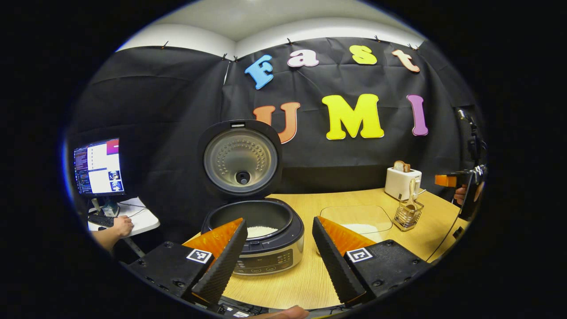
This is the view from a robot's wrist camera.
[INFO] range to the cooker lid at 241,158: 0.351 m
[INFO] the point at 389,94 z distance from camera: 0.539 m
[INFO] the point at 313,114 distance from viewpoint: 0.748 m
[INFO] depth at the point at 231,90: 0.900 m
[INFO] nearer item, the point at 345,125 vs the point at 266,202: the point at 266,202
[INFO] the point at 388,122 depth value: 0.578 m
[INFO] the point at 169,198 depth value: 0.646 m
